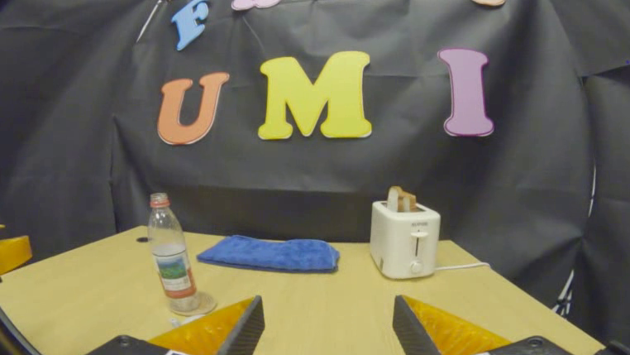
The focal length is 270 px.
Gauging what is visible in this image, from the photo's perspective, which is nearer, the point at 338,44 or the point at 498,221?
the point at 498,221

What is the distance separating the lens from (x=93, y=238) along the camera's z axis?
822 millimetres

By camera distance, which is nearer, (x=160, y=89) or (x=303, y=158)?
(x=303, y=158)

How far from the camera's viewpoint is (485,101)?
61.7cm

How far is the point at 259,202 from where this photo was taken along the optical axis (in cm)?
82.7

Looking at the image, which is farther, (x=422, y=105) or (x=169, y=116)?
(x=169, y=116)

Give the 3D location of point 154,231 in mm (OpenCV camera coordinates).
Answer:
(-239, 83, 345)

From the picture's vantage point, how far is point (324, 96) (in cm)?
76.7

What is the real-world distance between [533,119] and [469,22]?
1.270ft

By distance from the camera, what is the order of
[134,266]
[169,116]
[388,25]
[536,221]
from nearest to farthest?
[134,266] → [536,221] → [388,25] → [169,116]

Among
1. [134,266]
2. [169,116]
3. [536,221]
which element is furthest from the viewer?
[169,116]

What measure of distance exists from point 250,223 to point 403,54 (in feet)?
2.468

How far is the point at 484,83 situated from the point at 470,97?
0.072 meters

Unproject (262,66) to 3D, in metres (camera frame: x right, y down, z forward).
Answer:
(-0.173, -0.418, 0.824)

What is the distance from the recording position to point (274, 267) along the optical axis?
585 mm

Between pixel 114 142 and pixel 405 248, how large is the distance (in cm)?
116.7

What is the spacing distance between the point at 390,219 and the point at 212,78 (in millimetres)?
819

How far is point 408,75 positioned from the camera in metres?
0.692

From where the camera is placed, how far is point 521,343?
58 millimetres

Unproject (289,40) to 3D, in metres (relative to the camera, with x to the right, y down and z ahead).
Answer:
(-0.086, -0.519, 0.799)

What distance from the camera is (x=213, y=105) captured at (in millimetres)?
882

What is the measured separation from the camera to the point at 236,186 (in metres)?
0.838

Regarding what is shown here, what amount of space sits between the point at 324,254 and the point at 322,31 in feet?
2.516
